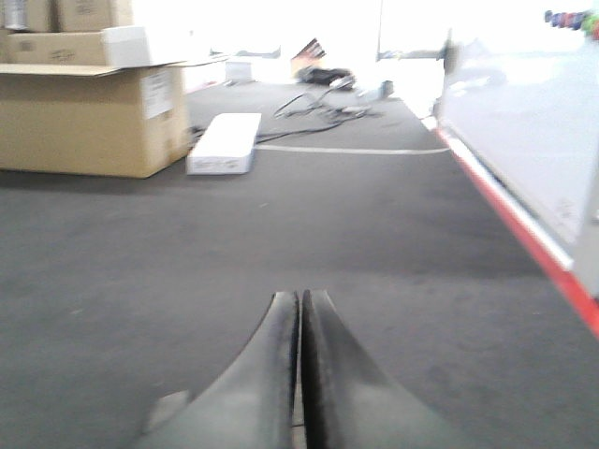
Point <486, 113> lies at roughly 118 centimetres from the camera.
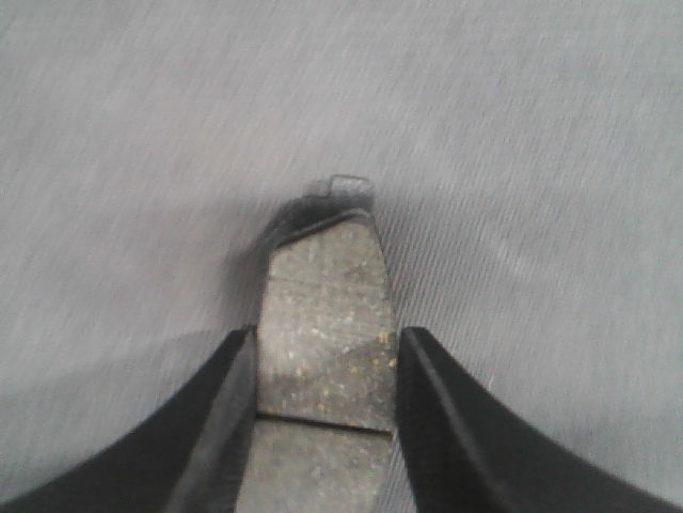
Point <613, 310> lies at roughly 16 centimetres from the camera.
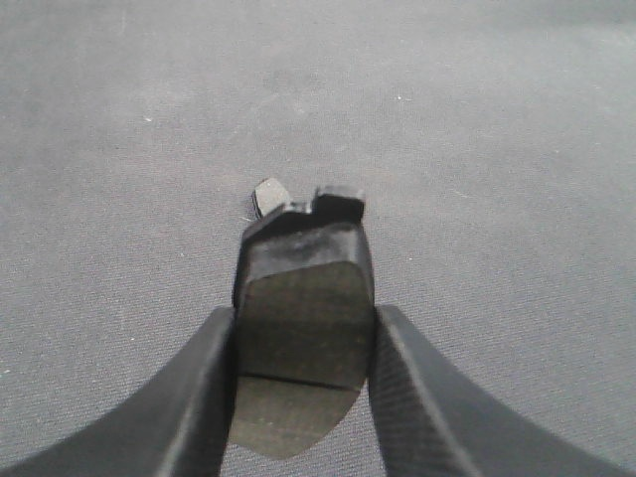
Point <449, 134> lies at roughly 53 centimetres from the camera.
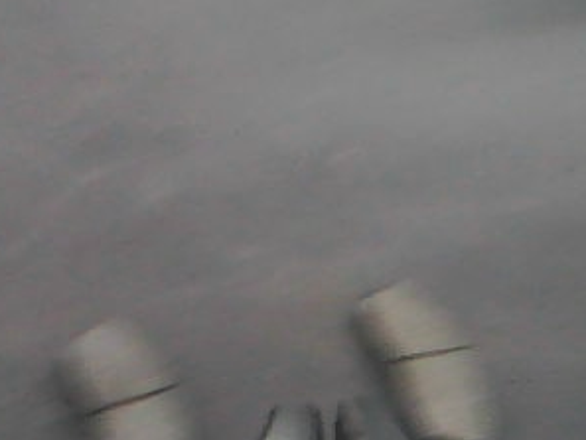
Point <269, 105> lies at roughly 61 centimetres from the camera.
